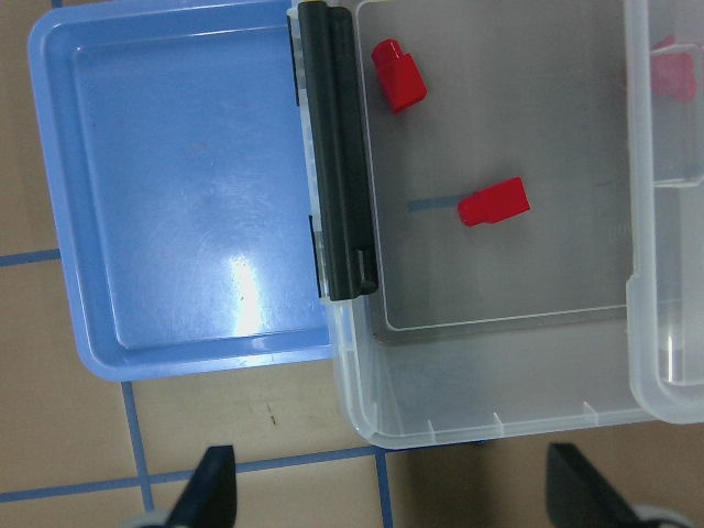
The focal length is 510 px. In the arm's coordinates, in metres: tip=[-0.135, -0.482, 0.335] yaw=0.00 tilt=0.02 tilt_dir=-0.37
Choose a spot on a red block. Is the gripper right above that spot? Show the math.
Red block: pixel (495, 202)
Where the gripper would land: (362, 287)
Error right in the picture: about 0.117 m
Error up in the picture: about 0.079 m
Picture right, in the arm's axes = (cos(yaw), sin(yaw)) = (cos(0.00), sin(0.00)) = (1.000, 0.000)
Picture up, in the arm's axes = (-sin(yaw), cos(yaw)) = (0.000, 1.000)
Move = error right * picture right + error up * picture up = 0.117 * (1.000, 0.000) + 0.079 * (0.000, 1.000) = (0.117, 0.079) m
New position = tip + move = (-0.135, -0.482) + (0.117, 0.079) = (-0.018, -0.403) m
Distance to move = sqrt(0.117^2 + 0.079^2) = 0.141 m
Lined up (within 0.02 m)? 0.141 >= 0.02, so no
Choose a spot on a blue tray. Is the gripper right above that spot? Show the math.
Blue tray: pixel (187, 198)
Where the gripper would land: (362, 287)
Error right in the picture: about -0.163 m
Error up in the picture: about 0.087 m
Picture right, in the arm's axes = (cos(yaw), sin(yaw)) = (cos(0.00), sin(0.00)) = (1.000, 0.000)
Picture up, in the arm's axes = (-sin(yaw), cos(yaw)) = (0.000, 1.000)
Move = error right * picture right + error up * picture up = -0.163 * (1.000, 0.000) + 0.087 * (0.000, 1.000) = (-0.163, 0.087) m
New position = tip + move = (-0.135, -0.482) + (-0.163, 0.087) = (-0.298, -0.395) m
Distance to move = sqrt((-0.163)^2 + 0.087^2) = 0.185 m
Lined up (within 0.02 m)? 0.185 >= 0.02, so no
